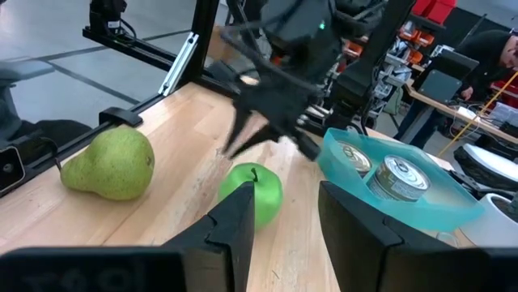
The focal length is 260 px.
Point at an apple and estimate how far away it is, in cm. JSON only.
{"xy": [251, 171], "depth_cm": 31.1}
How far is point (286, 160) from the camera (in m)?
0.487
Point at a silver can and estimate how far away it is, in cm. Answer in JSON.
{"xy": [398, 182], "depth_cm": 43.0}
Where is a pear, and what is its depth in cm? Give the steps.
Position in the image: (108, 171)
Opposite edges: (100, 195), (119, 127)
Size in pixels = sqrt((119 - 100)^2 + (195 - 127)^2) = 71 px
Actual size: about 7.5 cm
Distance = focal length * actual size / size in pixels = 260 * 7.5 / 71 = 27.5 cm
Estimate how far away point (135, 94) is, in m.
2.067
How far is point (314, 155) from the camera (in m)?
0.331
